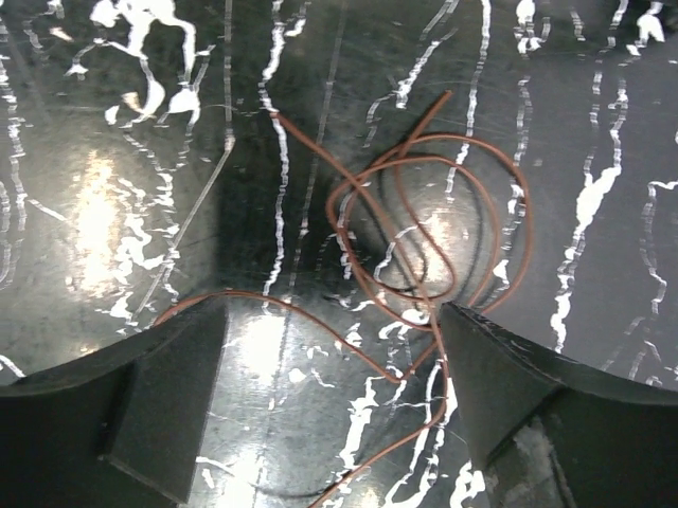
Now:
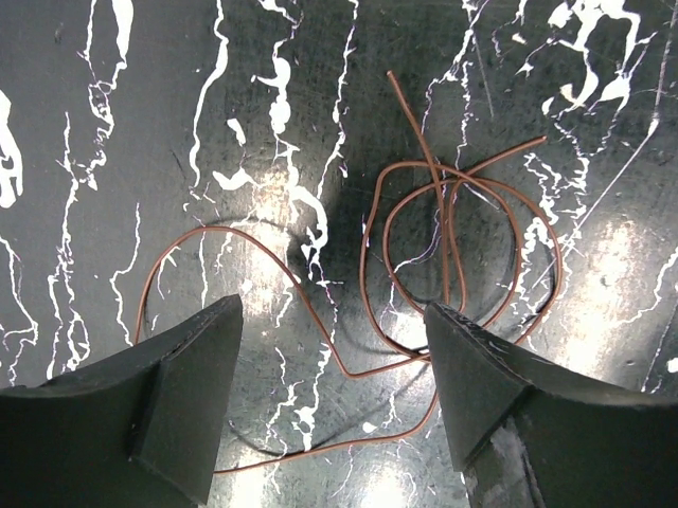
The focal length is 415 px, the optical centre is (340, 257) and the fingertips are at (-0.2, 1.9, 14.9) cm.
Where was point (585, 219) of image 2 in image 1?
[180, 238]
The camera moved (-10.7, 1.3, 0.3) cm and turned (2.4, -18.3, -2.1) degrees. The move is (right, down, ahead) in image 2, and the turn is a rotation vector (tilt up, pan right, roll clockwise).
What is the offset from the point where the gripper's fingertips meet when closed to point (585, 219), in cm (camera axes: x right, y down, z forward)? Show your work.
Same point in image 1: (180, 238)
Lens distortion: small
Corrected for the turn = (180, 238) rotated by (-2.4, 18.3, 2.1) degrees = (320, 253)
Parallax in x = 320 - 585 = -265 px
Pixels from centre = 320 - 340 = -20 px
Depth = (focal length × move right - pixels from centre × move ahead) / parallax = (415 × (-10.7) - (-20) × 0.3) / (-265) = (-4440.5 - (-6)) / (-265) = -4434.5 / (-265) = 16.7 cm
Right of the camera ≈ 10.0 cm
Down from the camera ≈ -1.6 cm
Offset = (right, down, depth) - fingertips = (10.0, -1.6, 16.7) - (-0.2, 1.9, 14.9) = (10.2, -3.5, 1.8) cm
Would closing now pinch that exact spot? no
